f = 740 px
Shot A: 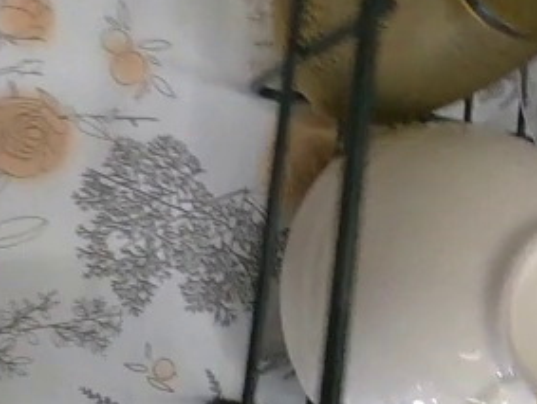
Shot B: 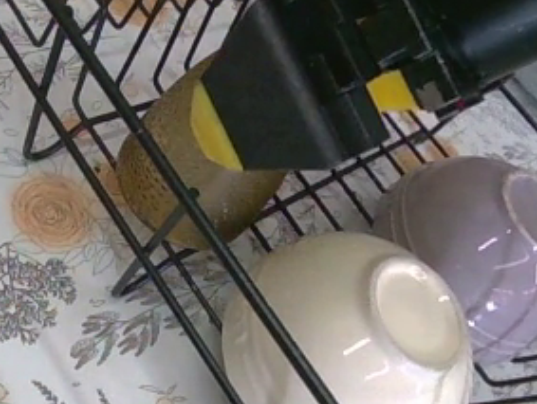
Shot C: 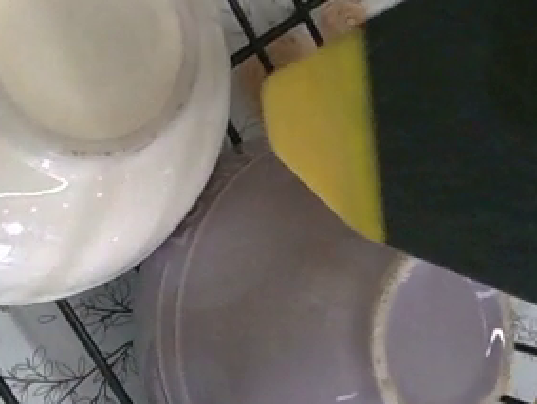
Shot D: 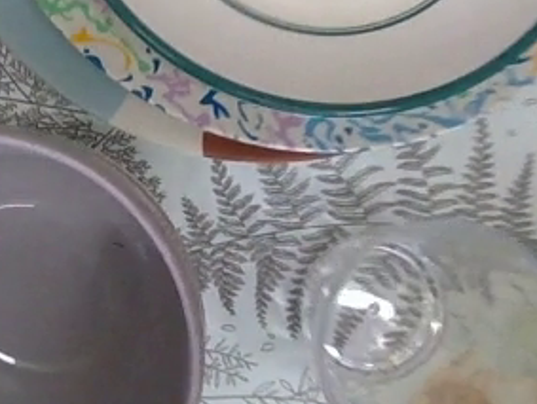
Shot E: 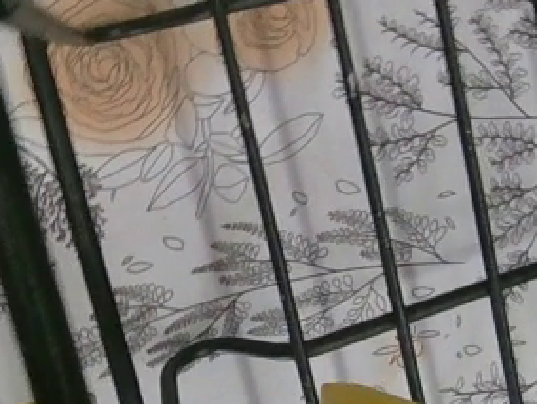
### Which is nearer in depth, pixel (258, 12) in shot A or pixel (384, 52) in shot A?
Pixel (384, 52) in shot A.

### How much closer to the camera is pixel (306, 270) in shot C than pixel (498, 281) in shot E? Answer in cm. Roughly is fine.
3 cm.

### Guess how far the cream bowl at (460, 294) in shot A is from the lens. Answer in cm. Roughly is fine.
~20 cm.

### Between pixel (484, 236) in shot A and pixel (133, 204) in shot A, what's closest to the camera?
Pixel (484, 236) in shot A.

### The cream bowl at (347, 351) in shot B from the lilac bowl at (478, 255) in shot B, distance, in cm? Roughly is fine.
~11 cm.

